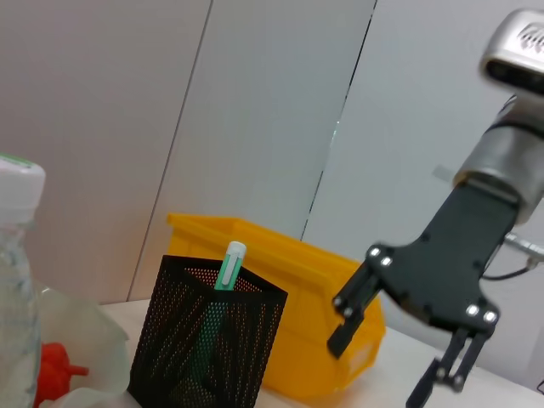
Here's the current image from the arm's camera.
What's the camera depth reading for pixel x=489, y=292? I need it in cm.
Answer: 80.8
At what distance from the camera does pixel x=21, y=299 appear? I need it in cm.
Answer: 17.1
From where this photo was taken, how far away is pixel x=248, y=394? I need it in cm.
Answer: 39.3
Depth estimate for pixel x=34, y=374, please. I need it in cm.
Answer: 17.5
From where the camera stands, is pixel x=507, y=365 or pixel x=201, y=384 closer?
Answer: pixel x=201, y=384
